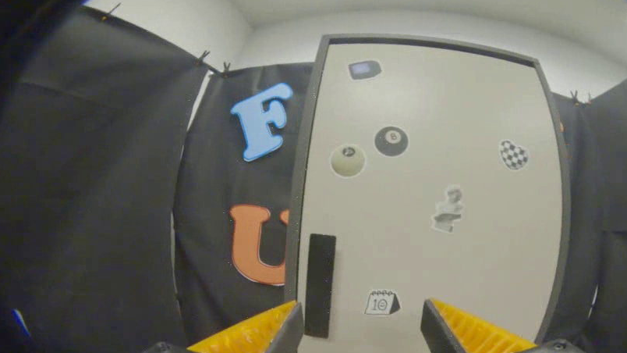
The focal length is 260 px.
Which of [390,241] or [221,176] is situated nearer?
[390,241]

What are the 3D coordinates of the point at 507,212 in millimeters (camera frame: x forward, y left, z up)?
(246, -236, -42)

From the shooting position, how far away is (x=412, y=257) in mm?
271

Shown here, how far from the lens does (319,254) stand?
0.29 m

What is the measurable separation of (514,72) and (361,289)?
445mm

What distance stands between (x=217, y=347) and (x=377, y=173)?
0.897ft

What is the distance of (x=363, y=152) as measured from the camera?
12.61 inches

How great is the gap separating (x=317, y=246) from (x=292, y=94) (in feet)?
3.19

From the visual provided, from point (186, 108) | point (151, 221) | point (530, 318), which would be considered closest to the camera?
point (530, 318)

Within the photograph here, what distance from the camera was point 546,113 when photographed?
0.827 ft

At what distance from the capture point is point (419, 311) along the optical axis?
0.822 ft

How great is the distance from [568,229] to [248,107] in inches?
49.37

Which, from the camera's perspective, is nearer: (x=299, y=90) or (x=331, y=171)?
(x=331, y=171)

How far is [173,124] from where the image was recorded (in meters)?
1.06

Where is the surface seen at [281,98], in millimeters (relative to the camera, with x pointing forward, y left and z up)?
(1121, 153, 408)

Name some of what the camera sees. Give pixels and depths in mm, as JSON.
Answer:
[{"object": "black ball", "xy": [391, 141], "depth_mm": 313}, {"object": "cabinet", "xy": [429, 233], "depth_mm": 272}, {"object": "handle", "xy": [320, 284], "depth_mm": 283}, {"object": "pale ball", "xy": [348, 160], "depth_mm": 323}, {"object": "small calendar", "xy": [382, 303], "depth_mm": 267}, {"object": "chequered heart", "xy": [513, 155], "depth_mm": 259}]

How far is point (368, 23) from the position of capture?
161.2 cm

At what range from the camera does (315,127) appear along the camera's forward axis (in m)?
0.35
